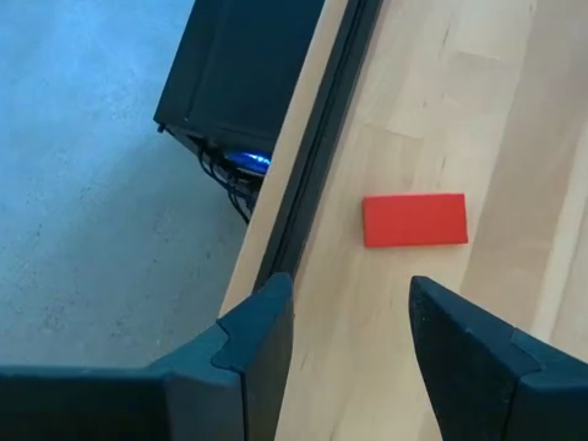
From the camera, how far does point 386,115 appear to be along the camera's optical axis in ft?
0.836

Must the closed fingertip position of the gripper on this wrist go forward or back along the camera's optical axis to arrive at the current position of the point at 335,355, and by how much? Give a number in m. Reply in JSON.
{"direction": "forward", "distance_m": 0.130}

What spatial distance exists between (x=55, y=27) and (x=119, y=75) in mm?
264

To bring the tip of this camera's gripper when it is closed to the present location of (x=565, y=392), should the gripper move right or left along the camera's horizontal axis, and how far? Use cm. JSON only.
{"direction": "right", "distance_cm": 1.7}

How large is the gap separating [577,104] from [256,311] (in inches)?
10.53

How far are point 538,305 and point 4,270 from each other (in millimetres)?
1325

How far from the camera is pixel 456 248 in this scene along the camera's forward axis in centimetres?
24.0

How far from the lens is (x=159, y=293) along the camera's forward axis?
1092 mm

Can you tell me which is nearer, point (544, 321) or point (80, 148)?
point (544, 321)

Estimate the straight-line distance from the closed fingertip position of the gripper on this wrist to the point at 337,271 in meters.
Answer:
0.137

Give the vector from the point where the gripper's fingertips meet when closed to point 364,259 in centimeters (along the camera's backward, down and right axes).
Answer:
(-13.6, 0.3, 2.7)

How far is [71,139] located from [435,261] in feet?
3.993

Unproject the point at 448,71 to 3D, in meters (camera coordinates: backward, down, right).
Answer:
(-0.255, -0.098, 0.102)

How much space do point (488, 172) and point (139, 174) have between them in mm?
1063

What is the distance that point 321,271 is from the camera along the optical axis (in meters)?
0.245

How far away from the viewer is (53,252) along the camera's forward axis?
1.137 meters

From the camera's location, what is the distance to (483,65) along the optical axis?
25.3 cm

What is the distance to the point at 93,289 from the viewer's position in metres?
1.111

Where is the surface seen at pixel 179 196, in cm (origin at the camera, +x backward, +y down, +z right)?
(-112.3, -6.6, -31.6)

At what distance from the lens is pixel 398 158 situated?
9.85 inches

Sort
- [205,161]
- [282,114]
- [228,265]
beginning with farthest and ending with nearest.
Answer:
[228,265] > [205,161] > [282,114]

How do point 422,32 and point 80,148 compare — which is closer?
point 422,32

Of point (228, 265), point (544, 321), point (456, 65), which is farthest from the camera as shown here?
point (228, 265)

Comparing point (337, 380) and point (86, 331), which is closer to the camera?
point (337, 380)

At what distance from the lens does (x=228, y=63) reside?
0.641 meters

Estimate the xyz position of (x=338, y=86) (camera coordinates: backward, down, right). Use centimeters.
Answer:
(-24.7, -8.4, 2.8)

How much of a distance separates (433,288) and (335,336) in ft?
0.514
